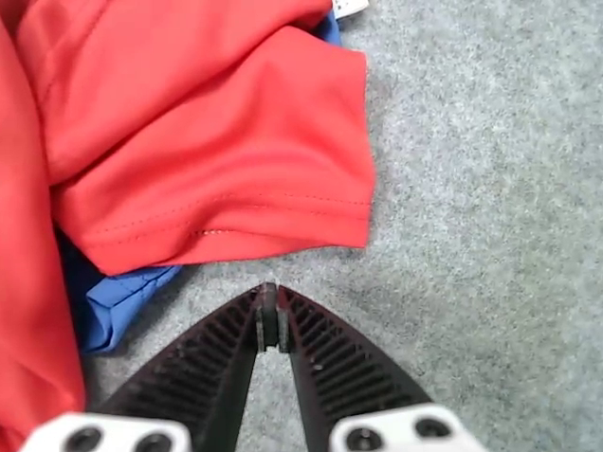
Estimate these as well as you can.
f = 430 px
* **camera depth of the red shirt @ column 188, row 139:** 6 inches
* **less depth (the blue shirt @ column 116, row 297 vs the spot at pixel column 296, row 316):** The spot at pixel column 296, row 316
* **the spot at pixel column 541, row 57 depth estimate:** 7 inches
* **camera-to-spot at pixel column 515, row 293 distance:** 7 inches
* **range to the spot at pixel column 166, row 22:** 6 inches
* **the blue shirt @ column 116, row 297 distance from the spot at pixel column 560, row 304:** 7 inches
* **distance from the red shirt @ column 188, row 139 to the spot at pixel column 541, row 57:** 6 inches
